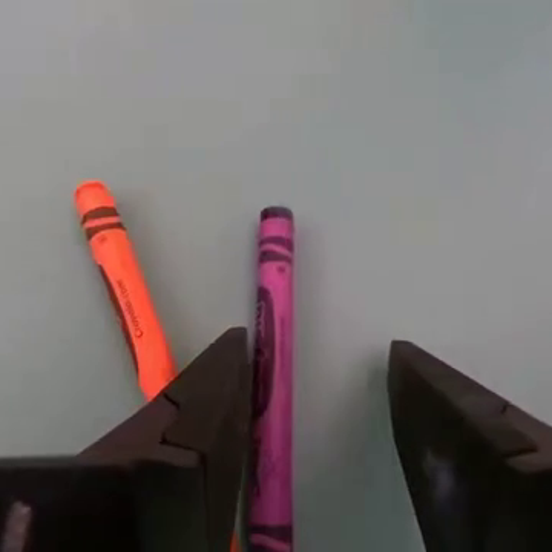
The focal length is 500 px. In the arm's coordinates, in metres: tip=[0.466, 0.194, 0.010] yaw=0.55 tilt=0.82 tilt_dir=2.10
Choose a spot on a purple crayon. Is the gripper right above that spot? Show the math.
Purple crayon: pixel (273, 368)
Spot straight below the gripper: (321, 362)
Offset right in the picture: about -0.011 m
Offset up in the picture: about -0.004 m
Picture right, in the arm's axes = (cos(yaw), sin(yaw)) = (cos(0.55), sin(0.55)) = (0.853, 0.523)
Picture up, in the arm's axes = (-sin(yaw), cos(yaw)) = (-0.523, 0.853)
Move = offset right * picture right + offset up * picture up = -0.011 * (0.853, 0.523) + (-0.004) * (-0.523, 0.853) = (-0.007, -0.009) m
Goal = tip + move = (0.466, 0.194) + (-0.007, -0.009) = (0.459, 0.185) m
Distance to move = sqrt((-0.007)^2 + (-0.009)^2) = 0.011 m
Lined up (within 0.02 m)? 0.011 < 0.02, so yes
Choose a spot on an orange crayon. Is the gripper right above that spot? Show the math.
Orange crayon: pixel (124, 292)
Spot straight below the gripper: (321, 362)
Offset right in the picture: about -0.042 m
Offset up in the picture: about 0.012 m
Picture right, in the arm's axes = (cos(yaw), sin(yaw)) = (cos(0.55), sin(0.55)) = (0.853, 0.523)
Picture up, in the arm's axes = (-sin(yaw), cos(yaw)) = (-0.523, 0.853)
Move = offset right * picture right + offset up * picture up = -0.042 * (0.853, 0.523) + 0.012 * (-0.523, 0.853) = (-0.042, -0.012) m
Goal = tip + move = (0.466, 0.194) + (-0.042, -0.012) = (0.424, 0.182) m
Distance to move = sqrt((-0.042)^2 + (-0.012)^2) = 0.044 m
Lined up (within 0.02 m)? 0.044 >= 0.02, so no
